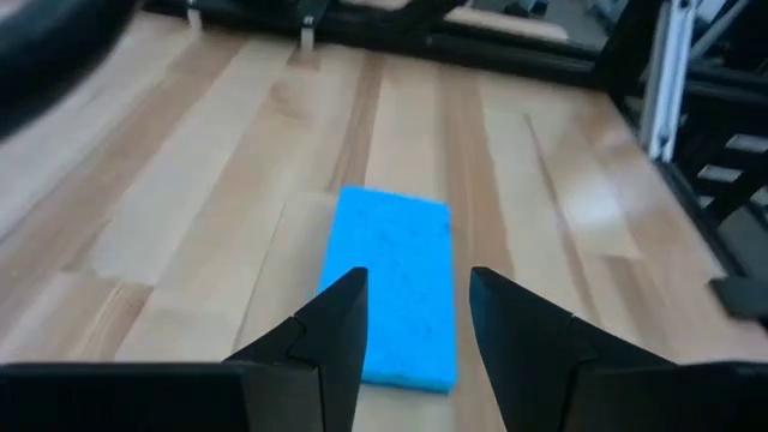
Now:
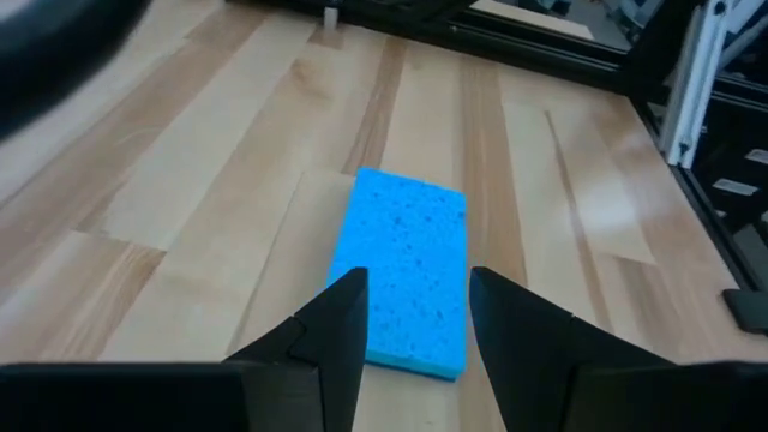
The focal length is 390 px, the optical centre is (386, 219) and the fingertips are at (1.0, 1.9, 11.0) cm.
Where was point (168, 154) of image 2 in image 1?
[153, 187]
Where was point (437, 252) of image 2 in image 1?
[424, 265]
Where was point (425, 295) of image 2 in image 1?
[414, 310]
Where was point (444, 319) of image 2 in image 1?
[434, 333]
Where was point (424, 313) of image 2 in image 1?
[414, 329]
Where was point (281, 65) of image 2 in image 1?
[260, 90]
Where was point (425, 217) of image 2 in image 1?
[410, 231]
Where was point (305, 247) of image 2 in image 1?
[292, 269]
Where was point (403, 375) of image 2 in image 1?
[396, 391]
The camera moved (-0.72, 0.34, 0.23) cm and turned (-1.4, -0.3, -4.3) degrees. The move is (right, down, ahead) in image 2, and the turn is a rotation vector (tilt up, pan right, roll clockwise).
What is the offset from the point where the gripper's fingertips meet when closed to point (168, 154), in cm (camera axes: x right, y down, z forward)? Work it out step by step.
Match in image 1: (153, 187)
Lens distortion: small
With the camera's turn undone = (153, 187) rotated by (1.4, 0.3, 4.3) degrees = (159, 160)
Disparity in x = 159 - 168 = -9 px, too small to triangulate
Depth by eye ≈ 21.9 cm
Right of the camera ≈ -12.4 cm
Down from the camera ≈ -3.7 cm
Offset = (right, down, depth) - fingertips = (-12.4, -3.7, 21.9) - (1.0, 1.9, 11.0) = (-13.4, -5.6, 10.9) cm
If I closed now, would that point be between the fingertips? no
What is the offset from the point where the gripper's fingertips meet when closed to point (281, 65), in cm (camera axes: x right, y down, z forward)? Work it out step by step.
Match in image 1: (260, 90)
Lens distortion: small
With the camera's turn undone = (260, 90) rotated by (1.4, 0.3, 4.3) degrees = (272, 70)
Disparity in x = 272 - 281 = -9 px, too small to triangulate
Depth by eye ≈ 30.7 cm
Right of the camera = (x - centre x) × depth / focal length = (281 - 386) × 30.7 / 390 = -8.3 cm
Down from the camera = (y - centre y) × depth / focal length = (65 - 219) × 30.7 / 390 = -12.1 cm
Offset = (right, down, depth) - fingertips = (-8.3, -12.1, 30.7) - (1.0, 1.9, 11.0) = (-9.3, -14.0, 19.7) cm
If I closed now, would that point be between the fingertips? no
